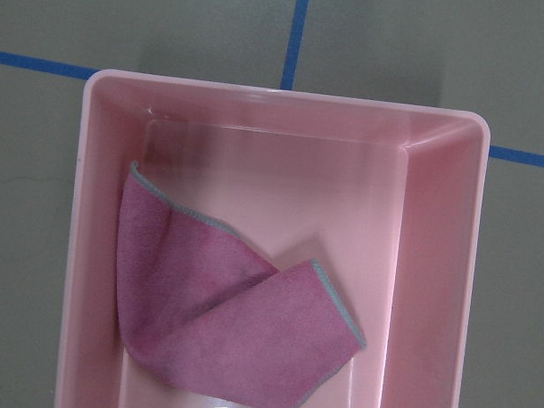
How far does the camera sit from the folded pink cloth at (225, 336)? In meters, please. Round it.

approximately 0.32 m

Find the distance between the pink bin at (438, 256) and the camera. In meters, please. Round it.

approximately 0.29 m

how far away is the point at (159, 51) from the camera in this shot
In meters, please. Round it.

approximately 0.34 m

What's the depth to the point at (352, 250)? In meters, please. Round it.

approximately 0.35 m

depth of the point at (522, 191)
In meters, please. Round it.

approximately 0.36 m

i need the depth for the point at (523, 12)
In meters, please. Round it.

approximately 0.35 m

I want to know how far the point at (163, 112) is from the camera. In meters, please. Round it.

approximately 0.32 m

